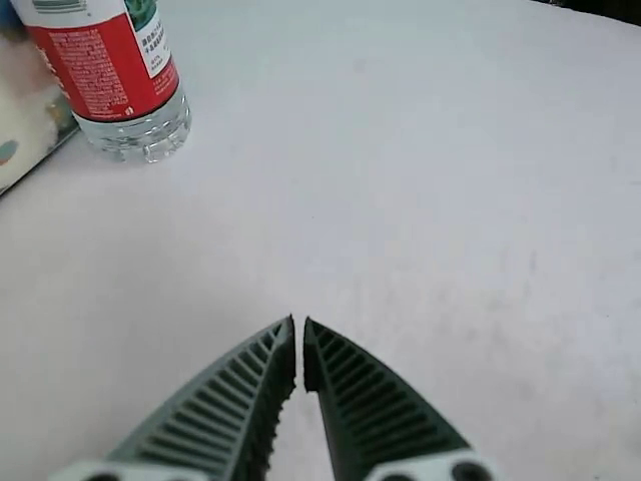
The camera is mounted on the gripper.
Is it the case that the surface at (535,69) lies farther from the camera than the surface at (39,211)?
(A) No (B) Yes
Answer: (B)
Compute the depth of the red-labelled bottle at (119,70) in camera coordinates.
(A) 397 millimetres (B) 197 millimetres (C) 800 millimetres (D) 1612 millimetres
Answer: (B)
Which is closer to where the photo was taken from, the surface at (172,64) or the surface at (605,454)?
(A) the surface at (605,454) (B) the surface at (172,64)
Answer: (A)
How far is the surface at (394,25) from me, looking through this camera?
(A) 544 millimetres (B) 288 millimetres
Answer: (B)
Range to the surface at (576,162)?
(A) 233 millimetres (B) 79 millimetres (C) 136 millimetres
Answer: (A)
